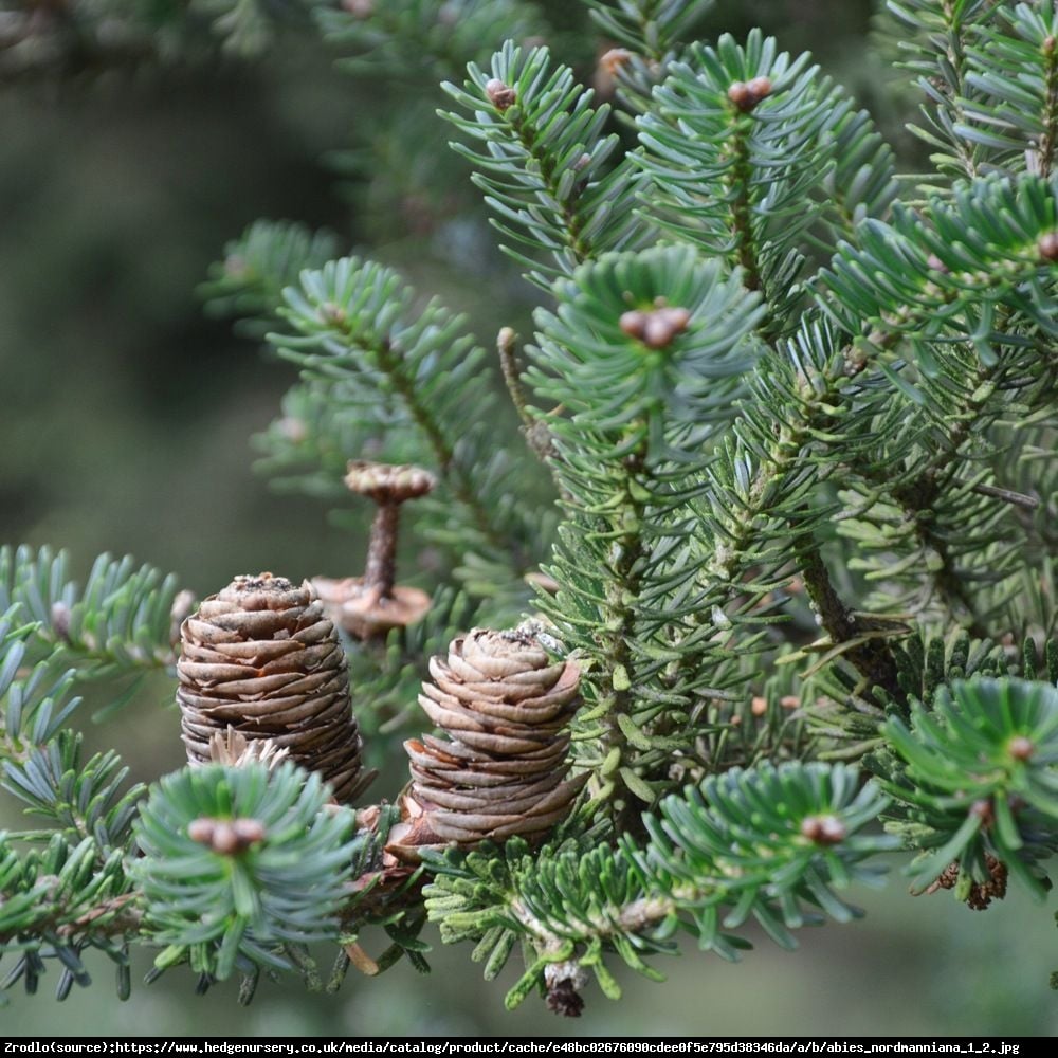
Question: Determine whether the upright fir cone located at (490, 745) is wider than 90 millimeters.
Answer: no

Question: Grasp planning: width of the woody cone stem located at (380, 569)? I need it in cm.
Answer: 3.0 centimeters

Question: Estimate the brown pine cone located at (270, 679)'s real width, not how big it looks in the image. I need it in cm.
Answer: 4.0 centimeters

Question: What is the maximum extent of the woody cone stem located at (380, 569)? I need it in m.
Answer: 0.046 meters

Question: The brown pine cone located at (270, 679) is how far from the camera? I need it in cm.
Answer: 35.7 centimeters

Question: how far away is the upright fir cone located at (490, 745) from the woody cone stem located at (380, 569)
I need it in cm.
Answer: 12.7 centimeters

